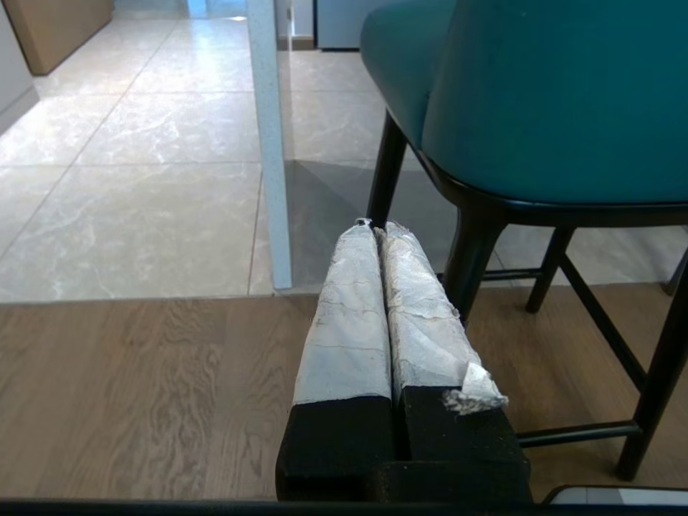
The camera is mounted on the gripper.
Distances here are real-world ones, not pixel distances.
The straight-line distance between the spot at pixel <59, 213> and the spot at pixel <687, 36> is 1.40 m.
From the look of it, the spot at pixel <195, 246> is 1.17 m from the camera.
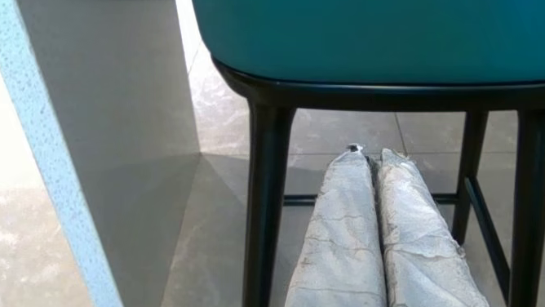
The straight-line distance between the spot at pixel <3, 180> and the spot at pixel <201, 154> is 0.45 m.
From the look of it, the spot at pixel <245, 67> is 0.45 m from the camera.
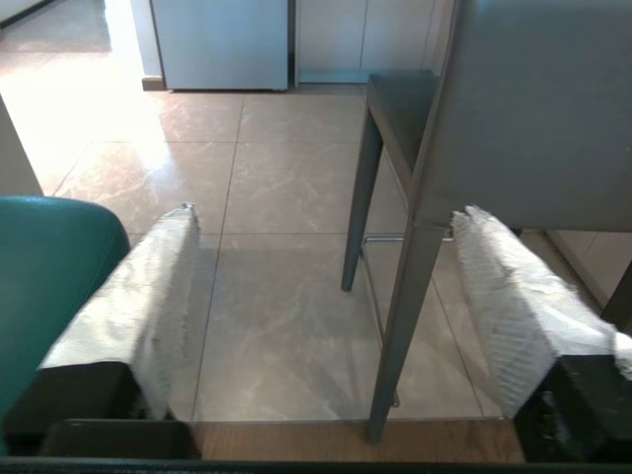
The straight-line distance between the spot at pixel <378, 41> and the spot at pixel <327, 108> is 0.46 m.
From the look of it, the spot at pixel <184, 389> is 0.92 m from the camera.
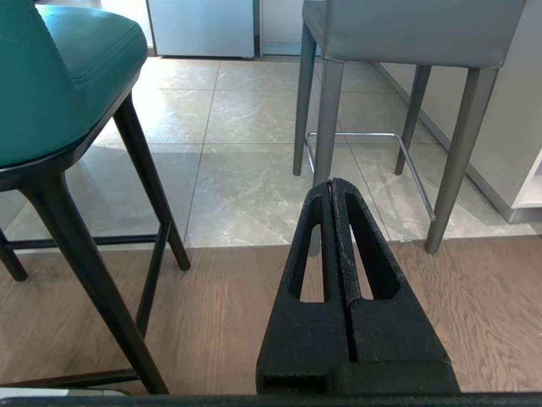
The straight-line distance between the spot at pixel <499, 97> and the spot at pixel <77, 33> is 1.14 m.
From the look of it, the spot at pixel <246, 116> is 1.73 m from the camera.
